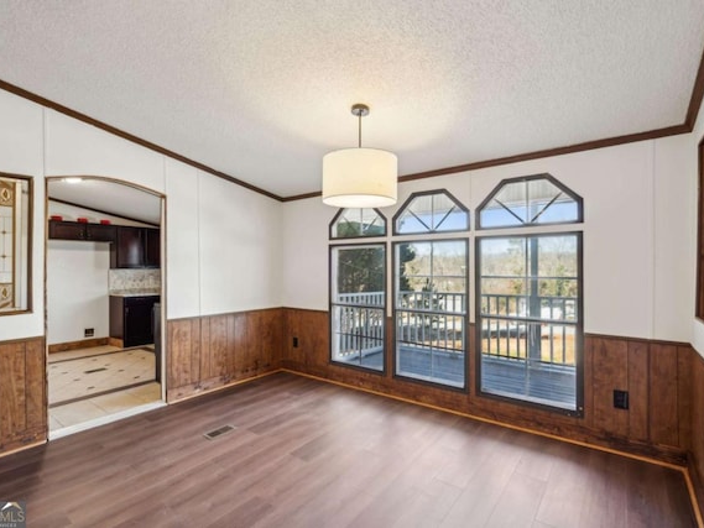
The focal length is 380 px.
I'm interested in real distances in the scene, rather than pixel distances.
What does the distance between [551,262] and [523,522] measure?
2093 mm

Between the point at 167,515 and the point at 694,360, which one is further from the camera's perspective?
the point at 694,360

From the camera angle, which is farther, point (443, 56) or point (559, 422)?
point (559, 422)

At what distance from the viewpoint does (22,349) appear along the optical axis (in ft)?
9.93

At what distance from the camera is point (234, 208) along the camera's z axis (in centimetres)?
481

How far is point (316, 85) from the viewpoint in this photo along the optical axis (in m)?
2.69

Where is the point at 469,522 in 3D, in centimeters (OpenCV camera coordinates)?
(68, 149, 220)

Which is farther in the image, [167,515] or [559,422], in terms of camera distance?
[559,422]

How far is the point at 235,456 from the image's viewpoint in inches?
115

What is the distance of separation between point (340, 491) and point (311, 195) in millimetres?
3583

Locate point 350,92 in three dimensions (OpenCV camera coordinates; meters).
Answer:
(-0.01, -1.24, 2.72)

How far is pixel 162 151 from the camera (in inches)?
157

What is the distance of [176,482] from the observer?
8.39ft

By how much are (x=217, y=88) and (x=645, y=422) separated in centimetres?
414

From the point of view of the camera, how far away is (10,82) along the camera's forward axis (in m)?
2.86

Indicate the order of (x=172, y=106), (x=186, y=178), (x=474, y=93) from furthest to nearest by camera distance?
1. (x=186, y=178)
2. (x=172, y=106)
3. (x=474, y=93)

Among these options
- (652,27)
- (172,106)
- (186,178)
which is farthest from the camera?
(186,178)

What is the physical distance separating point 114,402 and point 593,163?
17.0 ft

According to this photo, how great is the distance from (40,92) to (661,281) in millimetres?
5091

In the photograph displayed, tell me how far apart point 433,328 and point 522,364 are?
92cm

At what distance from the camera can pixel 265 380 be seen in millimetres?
4899

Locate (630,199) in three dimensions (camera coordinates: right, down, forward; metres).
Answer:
(2.19, -0.51, 3.04)

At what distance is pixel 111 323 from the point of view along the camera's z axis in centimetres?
674
